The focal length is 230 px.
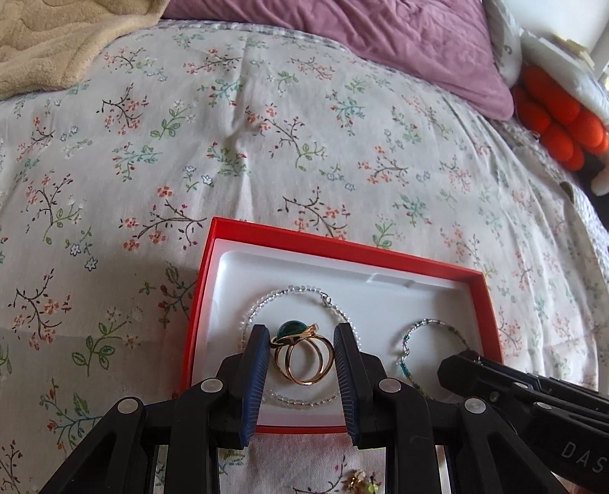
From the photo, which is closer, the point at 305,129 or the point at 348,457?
the point at 348,457

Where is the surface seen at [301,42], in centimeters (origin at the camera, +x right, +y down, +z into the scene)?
(-0.5, -29.9, 30.1)

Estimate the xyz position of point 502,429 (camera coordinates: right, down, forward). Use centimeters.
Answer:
(5.4, 4.7, 4.8)

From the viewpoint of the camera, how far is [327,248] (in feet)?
0.501

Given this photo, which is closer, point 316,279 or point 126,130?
point 316,279

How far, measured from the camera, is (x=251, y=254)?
14.6 cm

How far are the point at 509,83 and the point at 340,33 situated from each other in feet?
1.609

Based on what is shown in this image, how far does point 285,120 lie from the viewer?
24.5 centimetres

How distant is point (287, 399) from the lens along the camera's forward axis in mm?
117

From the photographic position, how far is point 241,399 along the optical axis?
69mm

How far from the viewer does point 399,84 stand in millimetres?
322

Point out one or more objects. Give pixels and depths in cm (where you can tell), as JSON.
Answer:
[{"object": "gold ring", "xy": [305, 357]}, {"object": "clear bracelet", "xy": [301, 291]}, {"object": "red box", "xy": [343, 243], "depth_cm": 15.0}]

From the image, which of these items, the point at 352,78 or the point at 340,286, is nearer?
the point at 340,286

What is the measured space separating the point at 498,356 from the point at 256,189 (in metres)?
0.217

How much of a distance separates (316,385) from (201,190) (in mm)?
160

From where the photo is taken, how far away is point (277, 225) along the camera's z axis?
201mm

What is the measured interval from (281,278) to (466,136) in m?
0.375

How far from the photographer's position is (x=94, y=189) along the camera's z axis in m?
0.169
